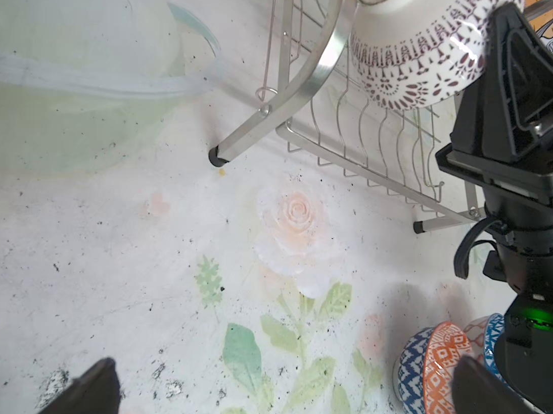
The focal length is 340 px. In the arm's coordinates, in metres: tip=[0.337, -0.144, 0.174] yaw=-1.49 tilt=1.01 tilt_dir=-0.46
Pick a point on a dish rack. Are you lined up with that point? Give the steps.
Dish rack: at (382, 143)
Where the gripper would land if lowered straight down: (117, 346)
Error right in the picture ≈ 0.299 m
Error up in the picture ≈ 0.223 m
Picture right, in the arm's axes = (cos(yaw), sin(yaw)) = (cos(-1.49), sin(-1.49)) = (0.081, -0.997)
Picture up, in the arm's axes = (-sin(yaw), cos(yaw)) = (0.997, 0.081)
Move = error right × picture right + error up × picture up = 0.299 × (0.081, -0.997) + 0.223 × (0.997, 0.081) = (0.247, -0.280) m
New position = tip + move = (0.337, -0.144) + (0.247, -0.280) = (0.584, -0.424) m
Length of the move = √(0.247² + (-0.280)²) = 0.373 m
Lined up (within 0.02 m)? 0.373 ≥ 0.02, so no
